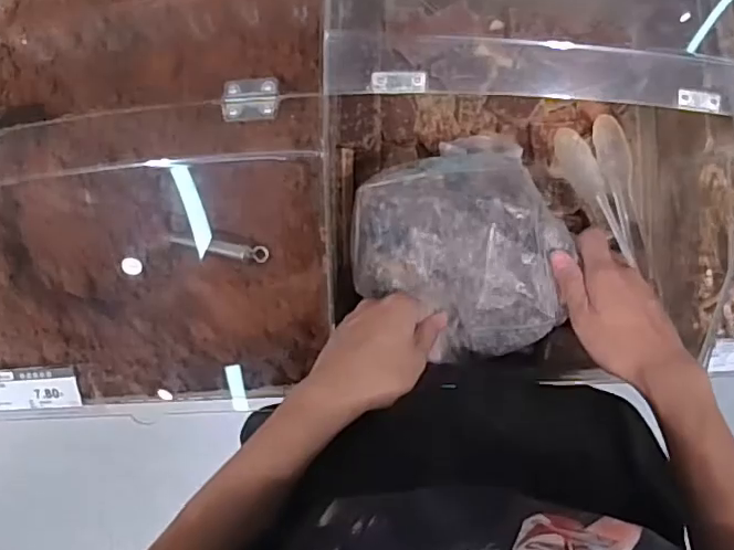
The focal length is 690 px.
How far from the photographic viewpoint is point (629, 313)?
489 mm

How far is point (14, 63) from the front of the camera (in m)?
0.516

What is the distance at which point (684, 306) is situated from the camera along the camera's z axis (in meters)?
0.684

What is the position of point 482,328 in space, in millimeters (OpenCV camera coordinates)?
(95, 44, 561)

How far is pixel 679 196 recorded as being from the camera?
694 mm

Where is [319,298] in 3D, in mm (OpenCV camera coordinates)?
(-40, 19, 568)

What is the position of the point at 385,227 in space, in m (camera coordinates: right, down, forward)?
(0.014, -0.038, 0.556)

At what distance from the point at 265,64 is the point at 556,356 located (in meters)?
0.374

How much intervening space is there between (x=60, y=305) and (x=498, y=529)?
42.0 centimetres

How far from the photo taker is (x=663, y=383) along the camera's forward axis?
45.6cm

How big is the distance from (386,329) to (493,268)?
0.110m

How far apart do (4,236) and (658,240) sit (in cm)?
65.2

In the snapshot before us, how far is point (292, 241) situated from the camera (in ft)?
1.796

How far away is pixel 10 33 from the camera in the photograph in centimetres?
52.3

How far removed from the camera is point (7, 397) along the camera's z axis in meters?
0.551

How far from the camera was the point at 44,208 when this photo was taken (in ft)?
1.747

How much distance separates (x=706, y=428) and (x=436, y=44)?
46.3 cm
